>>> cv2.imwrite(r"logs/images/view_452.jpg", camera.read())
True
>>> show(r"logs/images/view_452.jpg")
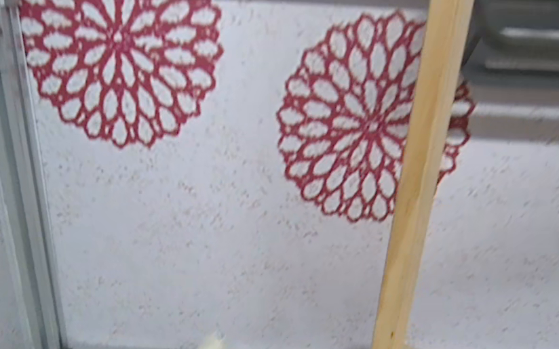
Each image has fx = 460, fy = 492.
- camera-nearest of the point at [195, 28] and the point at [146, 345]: The point at [195, 28].
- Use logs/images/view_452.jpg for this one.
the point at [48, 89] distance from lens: 49 cm.
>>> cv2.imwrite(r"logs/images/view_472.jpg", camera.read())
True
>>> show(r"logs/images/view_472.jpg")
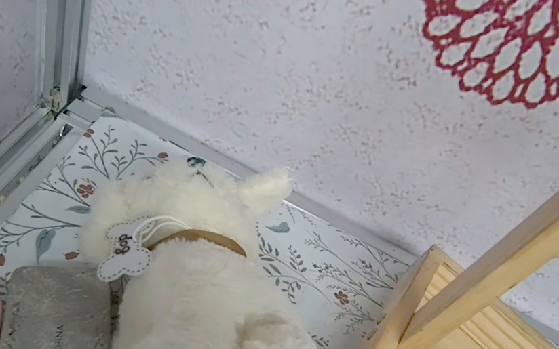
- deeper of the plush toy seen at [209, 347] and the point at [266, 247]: The point at [266, 247].
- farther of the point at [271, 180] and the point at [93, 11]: The point at [93, 11].
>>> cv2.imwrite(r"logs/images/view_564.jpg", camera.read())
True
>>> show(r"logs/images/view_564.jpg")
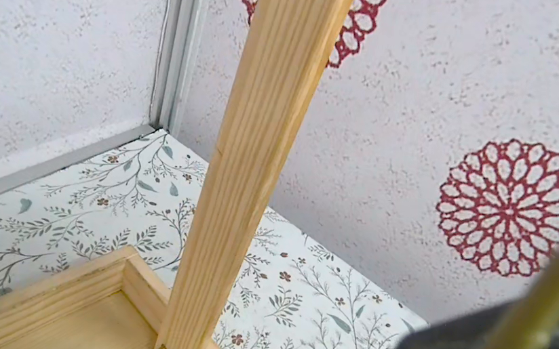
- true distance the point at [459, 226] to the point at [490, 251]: 5 cm.
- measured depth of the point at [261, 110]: 28 cm.
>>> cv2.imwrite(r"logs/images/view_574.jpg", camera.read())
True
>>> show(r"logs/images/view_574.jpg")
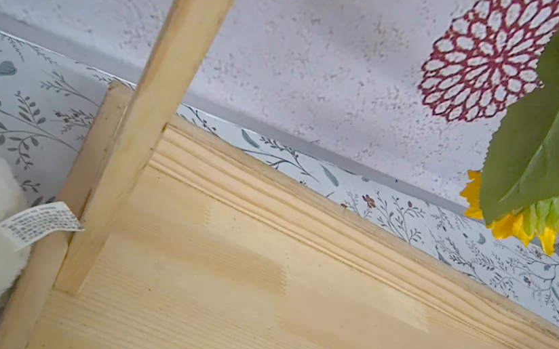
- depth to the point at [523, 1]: 49 cm.
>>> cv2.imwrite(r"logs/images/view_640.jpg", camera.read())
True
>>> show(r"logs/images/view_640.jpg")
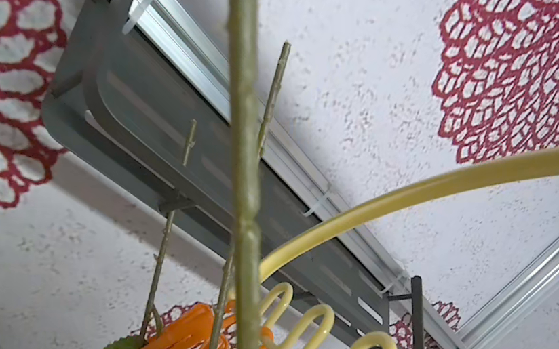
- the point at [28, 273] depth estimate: 38 cm.
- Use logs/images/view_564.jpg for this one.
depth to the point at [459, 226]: 62 cm.
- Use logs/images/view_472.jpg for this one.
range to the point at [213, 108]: 52 cm.
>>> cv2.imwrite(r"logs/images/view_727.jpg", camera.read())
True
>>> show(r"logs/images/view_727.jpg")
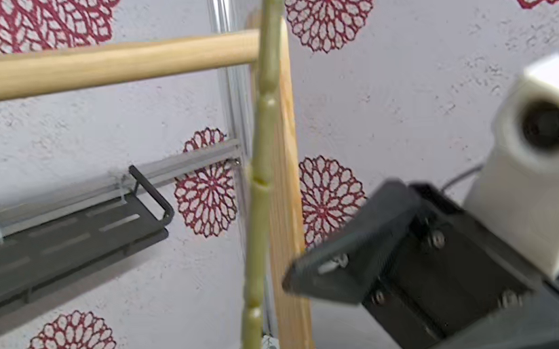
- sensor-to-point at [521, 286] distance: 19 cm.
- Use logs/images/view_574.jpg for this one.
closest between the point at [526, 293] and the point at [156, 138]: The point at [156, 138].
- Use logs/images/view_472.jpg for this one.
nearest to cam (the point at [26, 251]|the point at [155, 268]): The point at [155, 268].
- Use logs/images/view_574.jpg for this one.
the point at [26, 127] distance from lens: 34 cm.
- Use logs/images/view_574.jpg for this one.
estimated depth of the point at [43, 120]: 35 cm.
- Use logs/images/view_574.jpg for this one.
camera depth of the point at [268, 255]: 39 cm.
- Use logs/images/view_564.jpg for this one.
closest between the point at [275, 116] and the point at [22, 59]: The point at [275, 116].
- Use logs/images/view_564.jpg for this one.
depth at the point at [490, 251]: 60 cm.
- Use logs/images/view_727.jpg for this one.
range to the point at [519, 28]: 68 cm.
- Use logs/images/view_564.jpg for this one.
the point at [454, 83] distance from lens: 57 cm.
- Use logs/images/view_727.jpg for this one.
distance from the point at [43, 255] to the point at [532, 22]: 72 cm.
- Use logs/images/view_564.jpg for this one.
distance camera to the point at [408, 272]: 67 cm.
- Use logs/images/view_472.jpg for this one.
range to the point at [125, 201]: 31 cm.
